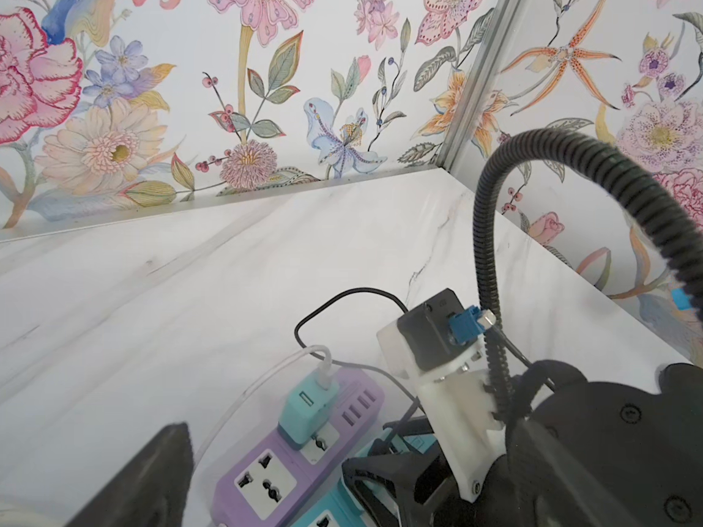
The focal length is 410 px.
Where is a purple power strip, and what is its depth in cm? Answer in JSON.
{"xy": [291, 470], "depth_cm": 30.6}
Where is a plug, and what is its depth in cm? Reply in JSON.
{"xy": [311, 398], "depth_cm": 30.7}
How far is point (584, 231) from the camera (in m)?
0.727
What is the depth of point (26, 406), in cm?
32.0
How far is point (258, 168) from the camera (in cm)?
64.4
